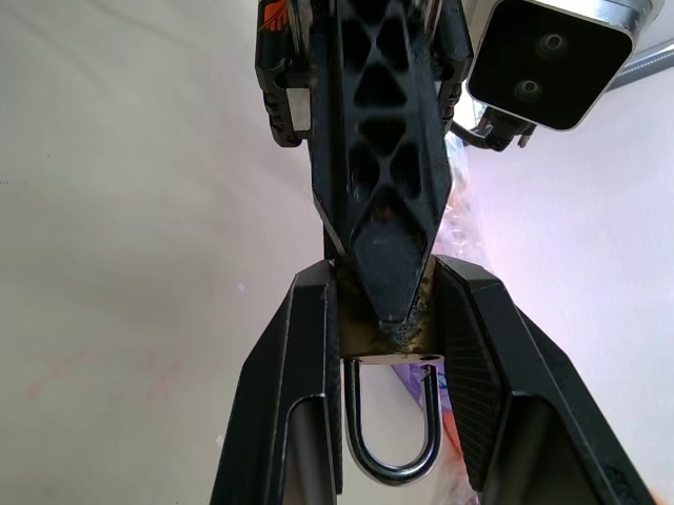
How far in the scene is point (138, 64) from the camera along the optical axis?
254 millimetres

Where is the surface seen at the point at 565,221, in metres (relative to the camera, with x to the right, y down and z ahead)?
(0.398, -0.052, 0.706)

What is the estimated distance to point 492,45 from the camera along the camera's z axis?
0.446 feet

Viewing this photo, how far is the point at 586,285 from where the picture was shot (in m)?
0.66

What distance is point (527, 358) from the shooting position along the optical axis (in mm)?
62

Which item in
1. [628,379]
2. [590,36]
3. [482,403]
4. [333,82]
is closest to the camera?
[482,403]

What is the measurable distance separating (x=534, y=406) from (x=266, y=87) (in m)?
0.10

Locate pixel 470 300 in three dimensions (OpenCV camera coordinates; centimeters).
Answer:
(2.4, 0.9, 7.3)

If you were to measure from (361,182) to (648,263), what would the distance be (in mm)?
711

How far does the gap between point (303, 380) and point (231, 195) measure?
0.24m

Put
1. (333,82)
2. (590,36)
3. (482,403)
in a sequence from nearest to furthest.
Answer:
(482,403) → (333,82) → (590,36)

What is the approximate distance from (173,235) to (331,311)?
0.18 meters

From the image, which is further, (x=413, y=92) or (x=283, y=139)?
(x=283, y=139)

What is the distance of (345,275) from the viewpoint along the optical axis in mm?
87

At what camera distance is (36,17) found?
20.9 cm

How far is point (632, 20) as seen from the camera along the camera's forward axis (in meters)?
0.12

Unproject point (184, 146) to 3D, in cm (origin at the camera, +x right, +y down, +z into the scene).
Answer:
(-9.3, -6.7, 26.3)

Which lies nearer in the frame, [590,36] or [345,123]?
[345,123]

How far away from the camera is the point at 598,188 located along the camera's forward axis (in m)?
0.69

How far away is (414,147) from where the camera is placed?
0.270 feet

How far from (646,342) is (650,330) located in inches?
0.70

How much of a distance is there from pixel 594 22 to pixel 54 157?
221 millimetres

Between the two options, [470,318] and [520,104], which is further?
[520,104]
